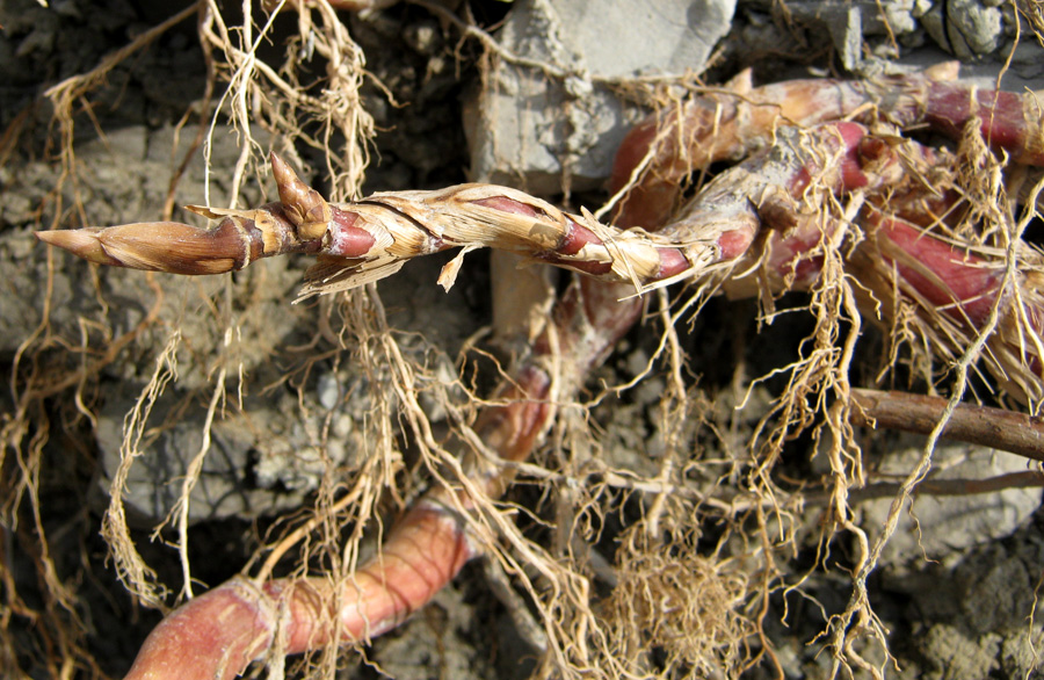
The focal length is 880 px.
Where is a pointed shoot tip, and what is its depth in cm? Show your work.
Pixel: (79, 244)
Endpoints: (37, 231), (118, 261)
Span in the image = sqrt((118 - 37)^2 + (261 - 231)^2) = 86 px
Real span ≈ 1.4 cm
Distance = focal length * real span / span in the image = 880 * 1.4 / 86 = 14.3 cm
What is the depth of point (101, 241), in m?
0.14
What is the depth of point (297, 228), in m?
0.15
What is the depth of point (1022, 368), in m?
0.20
